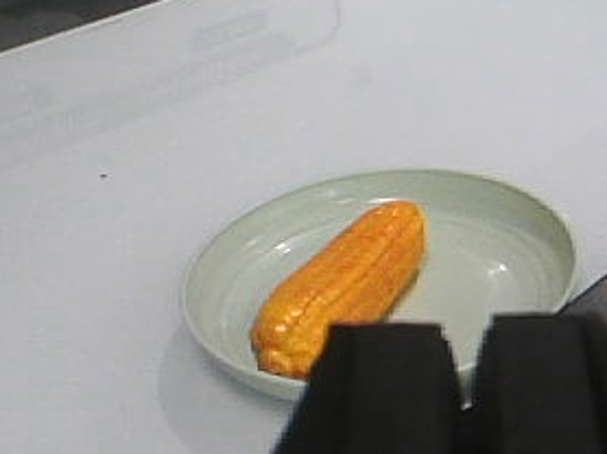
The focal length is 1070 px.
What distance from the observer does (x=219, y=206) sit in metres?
0.678

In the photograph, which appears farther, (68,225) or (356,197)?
(68,225)

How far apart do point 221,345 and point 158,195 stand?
19.8 centimetres

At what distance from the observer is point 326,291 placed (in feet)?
1.631

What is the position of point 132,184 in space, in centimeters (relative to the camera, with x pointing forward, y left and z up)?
(72.0, 11.0, 2.9)

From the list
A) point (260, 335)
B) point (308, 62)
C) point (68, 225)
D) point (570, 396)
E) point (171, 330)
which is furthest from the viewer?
point (308, 62)

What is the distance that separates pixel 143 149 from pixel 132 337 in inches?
8.89

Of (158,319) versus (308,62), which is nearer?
(158,319)

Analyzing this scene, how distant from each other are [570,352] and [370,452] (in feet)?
0.086

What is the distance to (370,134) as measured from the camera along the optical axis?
74.2 cm

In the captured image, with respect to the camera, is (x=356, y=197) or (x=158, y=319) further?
(x=356, y=197)

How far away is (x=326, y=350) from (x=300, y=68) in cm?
76.4

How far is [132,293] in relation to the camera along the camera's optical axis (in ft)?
1.982

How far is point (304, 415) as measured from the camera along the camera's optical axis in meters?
0.099

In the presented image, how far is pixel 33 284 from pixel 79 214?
7.7 cm

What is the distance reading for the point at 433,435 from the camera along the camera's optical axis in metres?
0.095

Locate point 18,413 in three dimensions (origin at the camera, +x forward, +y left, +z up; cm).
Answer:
(53.0, 12.8, -8.4)

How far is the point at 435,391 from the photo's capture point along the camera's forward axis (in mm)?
102

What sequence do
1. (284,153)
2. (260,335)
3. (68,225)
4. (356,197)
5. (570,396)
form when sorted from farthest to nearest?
(284,153) > (68,225) > (356,197) > (260,335) > (570,396)

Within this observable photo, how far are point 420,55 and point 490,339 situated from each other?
2.519 ft

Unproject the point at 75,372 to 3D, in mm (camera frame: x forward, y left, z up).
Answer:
(550, 108, -68)

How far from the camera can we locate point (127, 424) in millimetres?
510

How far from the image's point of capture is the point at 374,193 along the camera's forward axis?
24.51 inches
